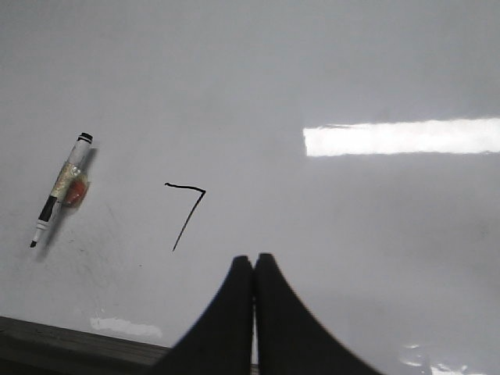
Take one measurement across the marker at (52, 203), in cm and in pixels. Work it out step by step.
True size: about 13.6 cm
Edge pixels: (30, 245), (89, 135)
Size in the image = sqrt((89 - 30)^2 + (245 - 135)^2) = 125 px
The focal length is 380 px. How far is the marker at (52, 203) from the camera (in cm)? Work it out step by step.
Distance = focal length * true size / size in the image = 380 * 13.6 / 125 = 41.3 cm
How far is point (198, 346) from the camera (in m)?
0.069
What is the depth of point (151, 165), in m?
0.436
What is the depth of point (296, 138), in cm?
39.4
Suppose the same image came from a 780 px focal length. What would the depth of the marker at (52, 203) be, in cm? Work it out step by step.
Distance = focal length * true size / size in the image = 780 * 13.6 / 125 = 84.9 cm
